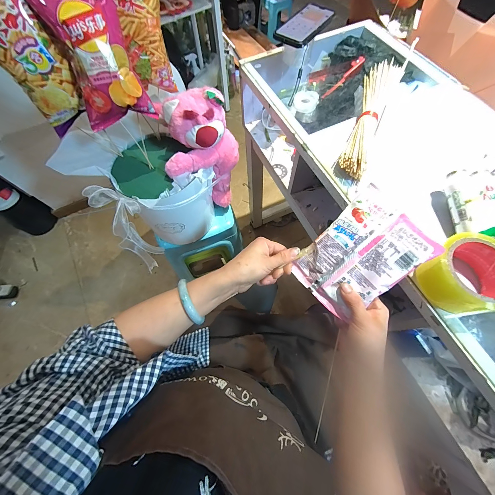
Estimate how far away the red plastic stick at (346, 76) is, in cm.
60.9
